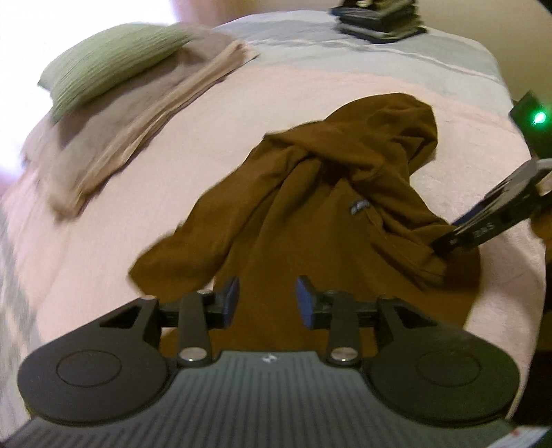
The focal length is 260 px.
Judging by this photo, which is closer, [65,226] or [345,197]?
[345,197]

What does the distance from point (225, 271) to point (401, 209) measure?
0.664 feet

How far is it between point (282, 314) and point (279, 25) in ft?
3.667

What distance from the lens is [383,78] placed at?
0.455 m

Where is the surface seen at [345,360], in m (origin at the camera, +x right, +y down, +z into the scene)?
(0.019, 0.036, 0.058)

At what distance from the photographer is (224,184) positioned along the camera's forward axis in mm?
348

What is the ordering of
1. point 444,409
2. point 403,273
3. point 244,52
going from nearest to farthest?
point 444,409
point 403,273
point 244,52

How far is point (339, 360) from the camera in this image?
2.31 inches

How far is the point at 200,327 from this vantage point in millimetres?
74

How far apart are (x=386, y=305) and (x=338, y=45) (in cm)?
78.5

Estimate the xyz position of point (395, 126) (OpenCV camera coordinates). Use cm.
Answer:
(17.4, -13.7, 32.2)

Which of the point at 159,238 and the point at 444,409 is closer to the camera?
the point at 444,409

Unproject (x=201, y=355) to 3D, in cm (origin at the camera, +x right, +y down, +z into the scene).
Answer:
(-1.9, 3.5, 6.0)

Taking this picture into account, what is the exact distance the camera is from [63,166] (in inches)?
16.81

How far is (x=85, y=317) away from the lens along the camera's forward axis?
0.912 ft

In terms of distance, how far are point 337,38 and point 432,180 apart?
25.71 inches

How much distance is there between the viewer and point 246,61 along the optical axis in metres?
0.671

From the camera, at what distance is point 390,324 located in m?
0.073

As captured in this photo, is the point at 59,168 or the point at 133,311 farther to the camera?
the point at 59,168

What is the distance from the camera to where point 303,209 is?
11.40 inches

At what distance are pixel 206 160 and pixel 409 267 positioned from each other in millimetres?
338

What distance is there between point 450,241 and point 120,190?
512 mm

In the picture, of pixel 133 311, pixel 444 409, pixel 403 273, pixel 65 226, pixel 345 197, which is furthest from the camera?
pixel 65 226
